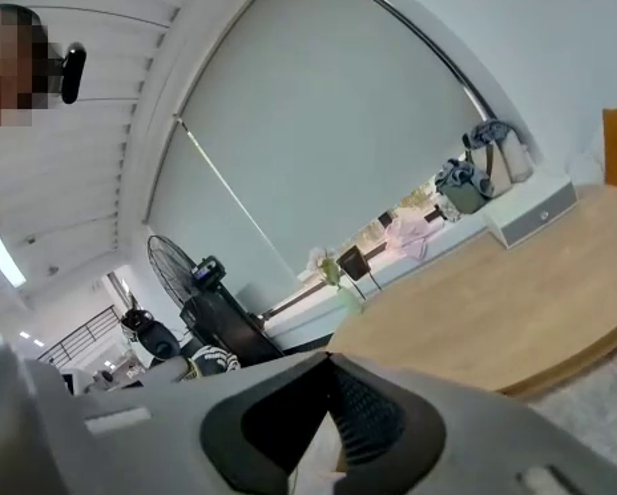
<question>I'm wondering how far pixel (317, 72) is from pixel (337, 101). [centimetres] Roughly is fine.</question>
<answer>25</answer>
<question>How far does the camera sit from pixel (317, 72)? [centimetres] Roughly is fine.</question>
<answer>104</answer>
<question>I'd like to know which is nearer the camera: pixel (259, 347) or pixel (475, 198).</question>
<answer>pixel (475, 198)</answer>
<question>the camera and pixel (178, 328) less than 190 centimetres apart?</question>
<answer>no</answer>
<question>how far apart pixel (361, 202) and pixel (259, 347)
[centimetres] Roughly is fine.</question>
<answer>127</answer>
<question>More than 47 centimetres between the camera and pixel (443, 128)?</question>
<answer>yes</answer>
<question>Is the camera more than 300 centimetres away from pixel (361, 202)?</question>
<answer>no</answer>
<question>Pixel (475, 198) to pixel (443, 128), how far? [centimetres] Roughly is fine.</question>
<answer>46</answer>
